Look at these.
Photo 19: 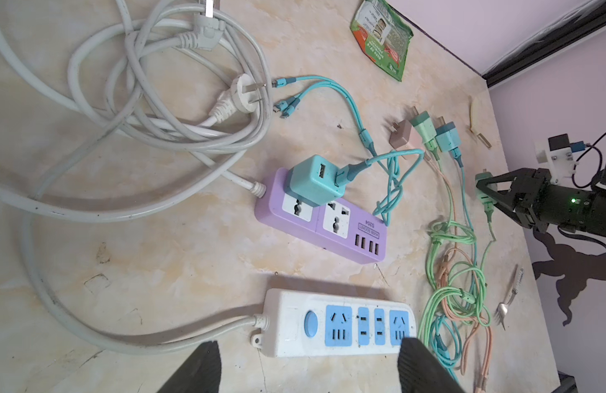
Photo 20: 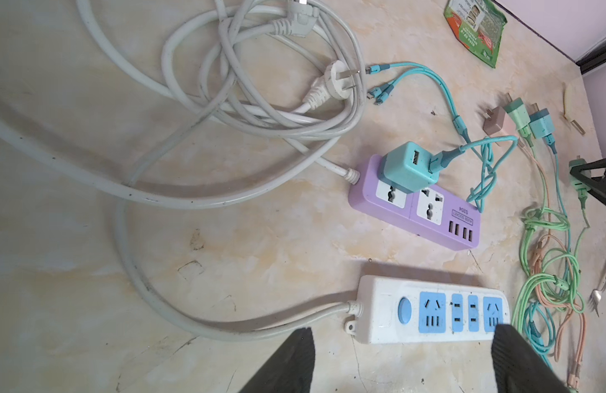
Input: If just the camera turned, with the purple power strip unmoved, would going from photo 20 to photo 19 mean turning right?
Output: yes
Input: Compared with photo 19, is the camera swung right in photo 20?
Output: no
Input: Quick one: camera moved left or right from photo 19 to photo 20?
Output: left
